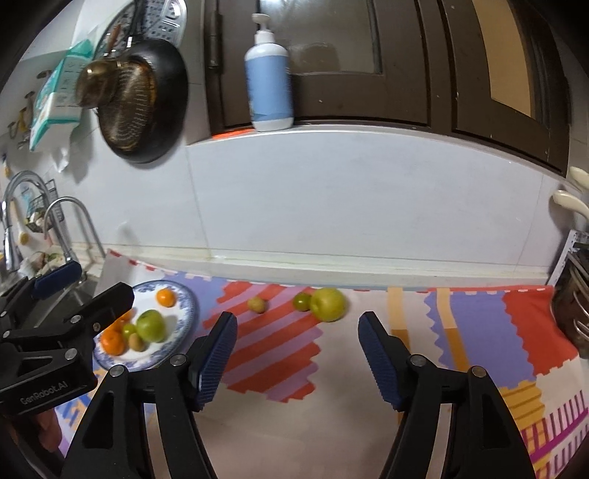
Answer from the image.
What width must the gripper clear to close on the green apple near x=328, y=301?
0.050 meters.

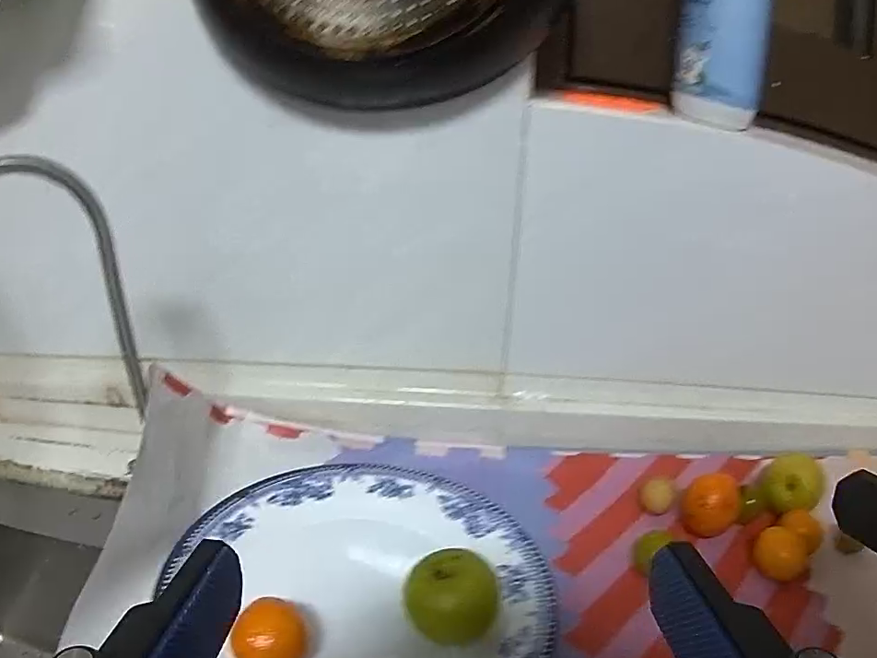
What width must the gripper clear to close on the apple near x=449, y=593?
0.046 meters.

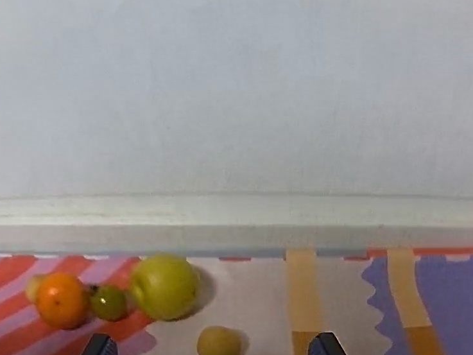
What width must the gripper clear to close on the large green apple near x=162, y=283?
0.049 meters.

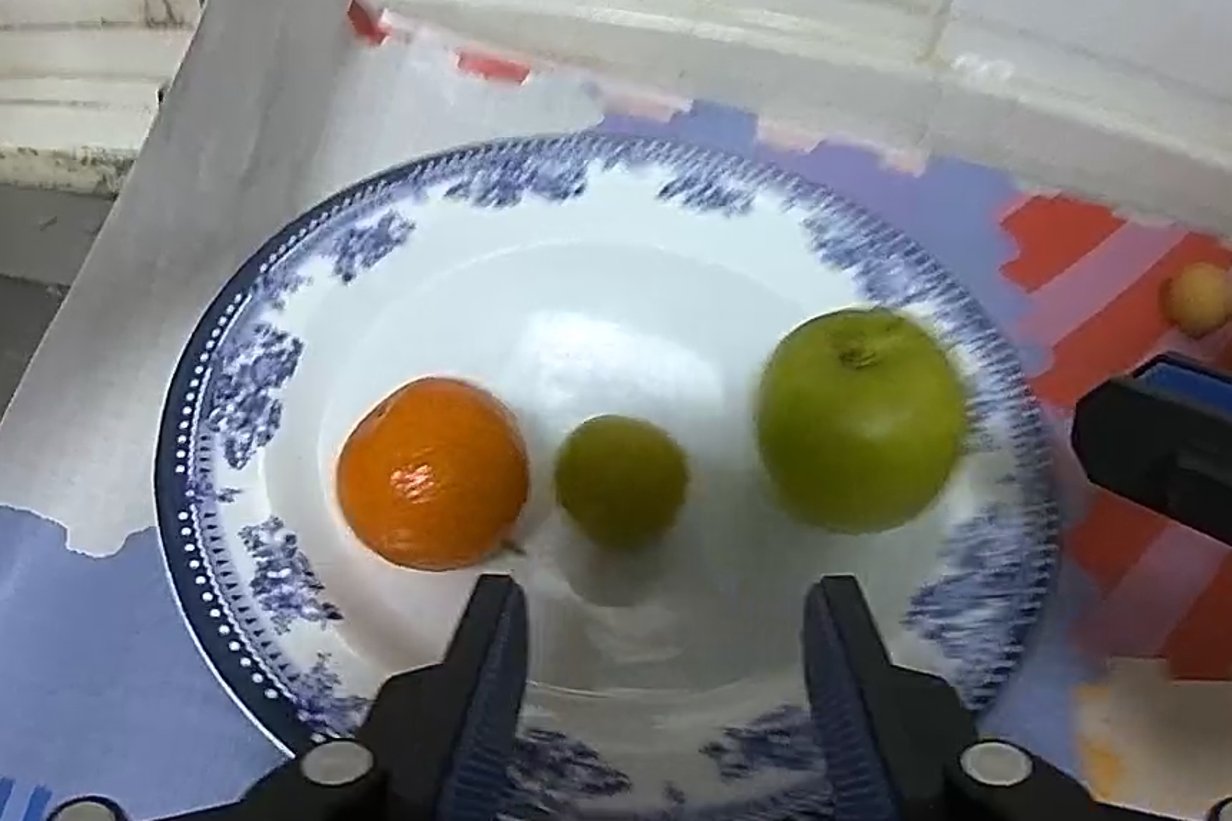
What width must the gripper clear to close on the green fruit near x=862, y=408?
0.045 meters.

